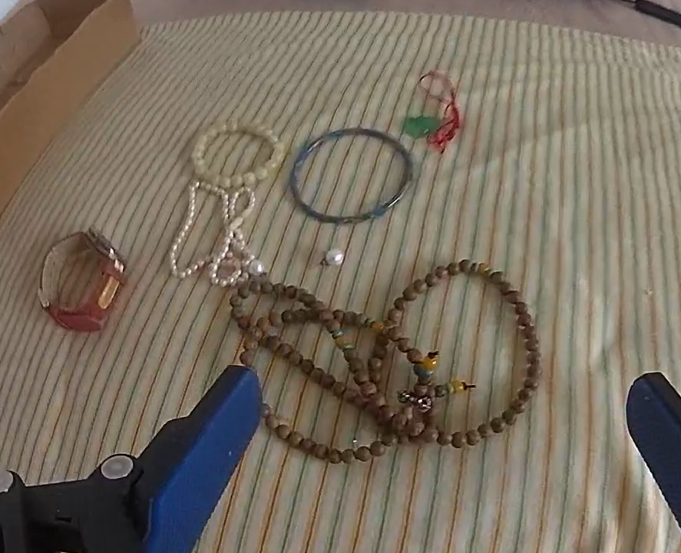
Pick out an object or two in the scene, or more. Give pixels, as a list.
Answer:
- brown bead necklace [390, 357]

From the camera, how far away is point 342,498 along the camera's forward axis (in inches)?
7.32

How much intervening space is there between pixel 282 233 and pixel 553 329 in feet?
0.490

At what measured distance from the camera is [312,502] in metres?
0.186

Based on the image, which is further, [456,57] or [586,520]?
[456,57]

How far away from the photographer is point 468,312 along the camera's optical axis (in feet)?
0.721

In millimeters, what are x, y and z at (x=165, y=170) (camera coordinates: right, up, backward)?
(-118, 66, -292)

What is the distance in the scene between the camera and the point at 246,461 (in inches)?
7.81

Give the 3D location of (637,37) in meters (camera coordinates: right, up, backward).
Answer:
(0.258, 0.215, -0.321)

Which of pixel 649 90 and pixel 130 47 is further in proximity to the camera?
pixel 130 47

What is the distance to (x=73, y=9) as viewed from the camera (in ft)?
1.272

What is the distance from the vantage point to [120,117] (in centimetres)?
33.0

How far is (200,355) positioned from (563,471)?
17.6cm

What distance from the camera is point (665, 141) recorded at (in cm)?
25.1

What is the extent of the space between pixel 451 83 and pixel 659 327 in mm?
206

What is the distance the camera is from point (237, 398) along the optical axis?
0.102 meters

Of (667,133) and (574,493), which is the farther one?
(667,133)

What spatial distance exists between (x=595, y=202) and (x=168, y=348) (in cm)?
24.7
